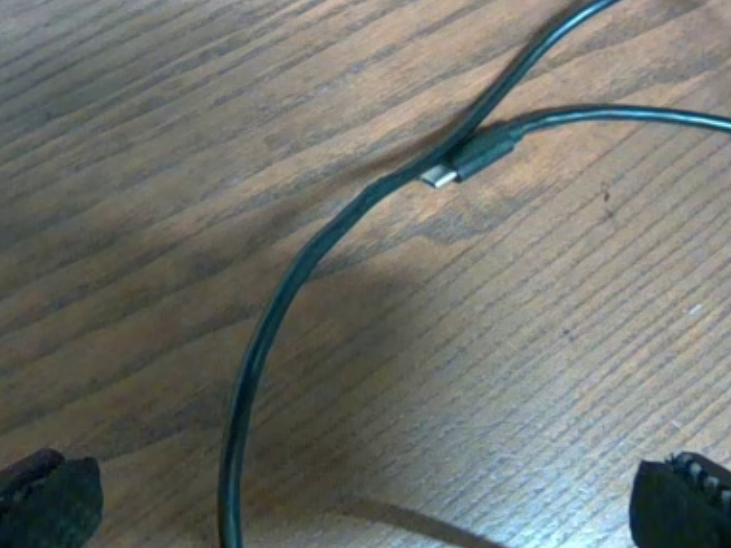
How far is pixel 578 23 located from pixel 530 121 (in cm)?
4.0

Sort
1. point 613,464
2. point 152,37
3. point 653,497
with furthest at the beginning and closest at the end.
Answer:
point 152,37
point 613,464
point 653,497

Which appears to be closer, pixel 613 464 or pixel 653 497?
pixel 653 497

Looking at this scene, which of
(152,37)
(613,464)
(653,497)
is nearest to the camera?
(653,497)

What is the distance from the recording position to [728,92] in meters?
0.197

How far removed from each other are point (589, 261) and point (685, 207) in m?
0.036

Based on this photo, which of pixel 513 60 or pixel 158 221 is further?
pixel 513 60

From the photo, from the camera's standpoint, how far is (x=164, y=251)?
172mm

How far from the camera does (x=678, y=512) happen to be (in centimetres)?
8.3

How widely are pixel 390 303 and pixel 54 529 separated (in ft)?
0.342

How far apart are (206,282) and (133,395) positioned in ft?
0.114

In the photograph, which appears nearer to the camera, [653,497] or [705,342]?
[653,497]

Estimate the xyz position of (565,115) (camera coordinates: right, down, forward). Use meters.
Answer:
(0.061, -0.048, 0.188)

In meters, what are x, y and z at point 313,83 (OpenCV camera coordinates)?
(-0.016, -0.058, 0.188)

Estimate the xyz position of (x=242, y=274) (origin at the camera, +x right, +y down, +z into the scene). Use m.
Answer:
(-0.034, 0.000, 0.172)

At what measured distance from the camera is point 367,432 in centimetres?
16.3

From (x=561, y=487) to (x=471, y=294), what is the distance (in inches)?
2.22

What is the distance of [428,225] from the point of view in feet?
0.588

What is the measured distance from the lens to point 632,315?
17.6 cm

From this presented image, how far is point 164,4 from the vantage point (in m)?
0.192

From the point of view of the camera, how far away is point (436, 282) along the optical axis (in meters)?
0.175

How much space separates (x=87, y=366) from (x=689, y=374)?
16.4 centimetres

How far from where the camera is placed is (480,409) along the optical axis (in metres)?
0.167
